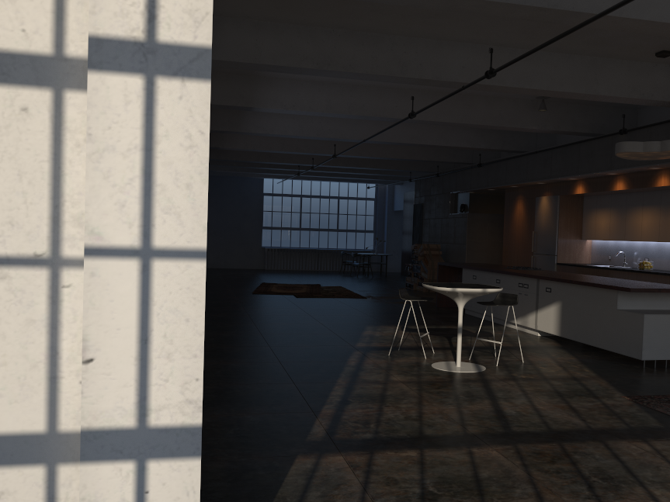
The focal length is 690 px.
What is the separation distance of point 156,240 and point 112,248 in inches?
5.8

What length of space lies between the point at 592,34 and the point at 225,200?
20.1 m

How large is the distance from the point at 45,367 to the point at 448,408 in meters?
4.15

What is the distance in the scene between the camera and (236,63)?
820cm

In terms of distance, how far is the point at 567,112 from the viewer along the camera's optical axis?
40.0 ft

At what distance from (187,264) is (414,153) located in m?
15.7

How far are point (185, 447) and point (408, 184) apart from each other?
23.8 m

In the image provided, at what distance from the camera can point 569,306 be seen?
9.66 metres

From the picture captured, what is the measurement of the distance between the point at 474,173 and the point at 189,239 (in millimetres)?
15396

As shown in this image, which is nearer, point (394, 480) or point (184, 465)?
point (184, 465)

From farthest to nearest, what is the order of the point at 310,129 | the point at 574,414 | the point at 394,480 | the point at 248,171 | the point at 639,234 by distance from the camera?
1. the point at 248,171
2. the point at 310,129
3. the point at 639,234
4. the point at 574,414
5. the point at 394,480

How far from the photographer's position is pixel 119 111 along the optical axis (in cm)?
236

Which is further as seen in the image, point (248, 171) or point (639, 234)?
point (248, 171)

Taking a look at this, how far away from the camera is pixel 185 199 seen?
7.93 ft

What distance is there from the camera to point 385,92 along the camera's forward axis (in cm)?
1150

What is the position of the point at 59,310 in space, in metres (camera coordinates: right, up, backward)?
(-0.97, -0.21, -2.47)

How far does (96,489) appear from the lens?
2.38m

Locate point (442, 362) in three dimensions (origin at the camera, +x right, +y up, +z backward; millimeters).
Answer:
(1273, -1327, -8099)

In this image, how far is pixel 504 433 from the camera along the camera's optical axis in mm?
5237

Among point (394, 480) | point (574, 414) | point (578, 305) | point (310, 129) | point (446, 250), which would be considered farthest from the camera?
point (446, 250)

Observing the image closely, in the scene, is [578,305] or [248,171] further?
[248,171]

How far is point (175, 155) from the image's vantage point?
7.88 ft

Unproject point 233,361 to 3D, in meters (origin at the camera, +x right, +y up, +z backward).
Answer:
(-1.16, -1.26, -7.89)
